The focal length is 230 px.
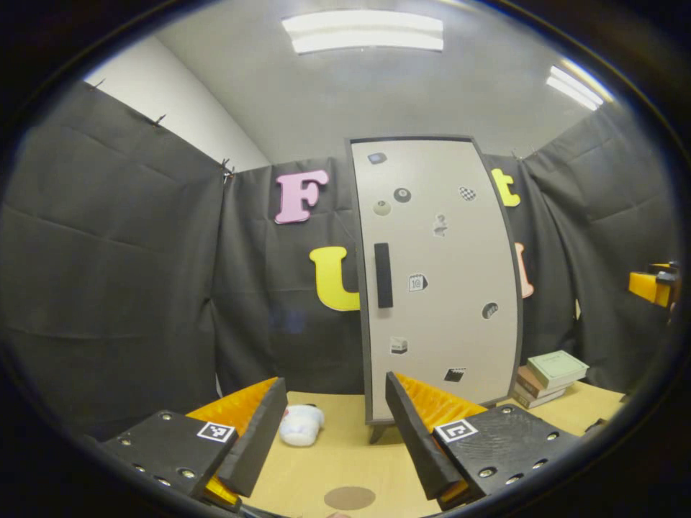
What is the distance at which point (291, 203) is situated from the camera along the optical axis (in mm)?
1191

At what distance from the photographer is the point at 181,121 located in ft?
3.97

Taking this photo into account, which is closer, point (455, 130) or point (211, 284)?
point (211, 284)

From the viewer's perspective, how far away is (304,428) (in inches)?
18.78

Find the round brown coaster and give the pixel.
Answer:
(349,497)

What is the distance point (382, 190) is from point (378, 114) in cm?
225.5

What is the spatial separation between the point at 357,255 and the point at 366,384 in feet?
1.14

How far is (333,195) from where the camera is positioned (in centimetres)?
119.1

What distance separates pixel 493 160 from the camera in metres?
1.03

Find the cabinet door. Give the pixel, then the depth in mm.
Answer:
[441,280], 462 mm

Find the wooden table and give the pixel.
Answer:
(337, 461)

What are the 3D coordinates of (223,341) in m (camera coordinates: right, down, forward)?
(-0.618, 0.478, 0.986)

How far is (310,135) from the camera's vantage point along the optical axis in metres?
2.48

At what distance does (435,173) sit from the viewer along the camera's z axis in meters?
0.52

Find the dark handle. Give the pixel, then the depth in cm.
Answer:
(384,276), 46.7 cm

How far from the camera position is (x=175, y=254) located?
0.86 metres

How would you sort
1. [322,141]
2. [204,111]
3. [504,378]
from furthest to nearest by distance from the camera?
1. [322,141]
2. [204,111]
3. [504,378]

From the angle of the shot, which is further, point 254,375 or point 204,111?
point 204,111

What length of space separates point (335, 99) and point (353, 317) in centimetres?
240.5

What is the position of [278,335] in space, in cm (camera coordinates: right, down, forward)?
(-31.0, 41.0, 99.5)

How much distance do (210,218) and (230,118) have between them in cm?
187.0
